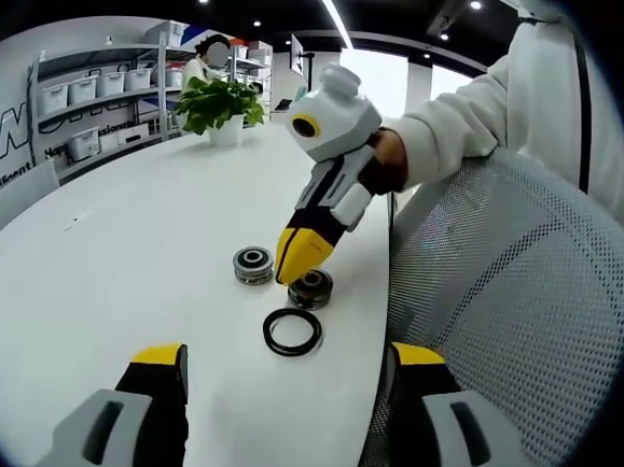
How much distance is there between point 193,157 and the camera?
0.671 metres

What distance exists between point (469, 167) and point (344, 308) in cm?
24.7

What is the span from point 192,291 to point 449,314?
0.257 meters

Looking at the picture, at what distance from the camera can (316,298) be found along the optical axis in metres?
0.195

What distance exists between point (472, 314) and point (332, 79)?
0.769 ft

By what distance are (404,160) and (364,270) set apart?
129 millimetres

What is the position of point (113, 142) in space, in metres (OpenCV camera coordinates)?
(-2.043, -1.004, 1.556)

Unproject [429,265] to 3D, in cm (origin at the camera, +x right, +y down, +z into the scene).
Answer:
(14.6, 3.7, 25.3)

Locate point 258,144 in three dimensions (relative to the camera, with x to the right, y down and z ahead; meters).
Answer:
(-0.212, -0.361, 0.851)

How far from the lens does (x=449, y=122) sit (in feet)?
0.700

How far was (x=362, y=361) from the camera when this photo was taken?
0.158 metres

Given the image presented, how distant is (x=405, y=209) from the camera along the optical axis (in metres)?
0.346

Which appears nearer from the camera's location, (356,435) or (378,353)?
(356,435)

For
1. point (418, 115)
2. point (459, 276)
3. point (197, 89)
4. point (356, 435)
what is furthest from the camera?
point (197, 89)

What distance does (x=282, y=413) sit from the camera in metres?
0.116

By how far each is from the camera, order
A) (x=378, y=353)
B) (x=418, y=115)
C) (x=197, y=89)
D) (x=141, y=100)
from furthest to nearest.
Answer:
1. (x=141, y=100)
2. (x=197, y=89)
3. (x=418, y=115)
4. (x=378, y=353)

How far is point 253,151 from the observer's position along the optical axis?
29.10 inches

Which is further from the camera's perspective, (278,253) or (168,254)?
(168,254)

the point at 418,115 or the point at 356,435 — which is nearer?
the point at 356,435

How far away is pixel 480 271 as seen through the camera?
165mm

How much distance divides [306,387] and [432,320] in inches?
5.83

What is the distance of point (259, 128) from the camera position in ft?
4.577

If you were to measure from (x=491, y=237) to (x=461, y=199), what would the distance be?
89mm
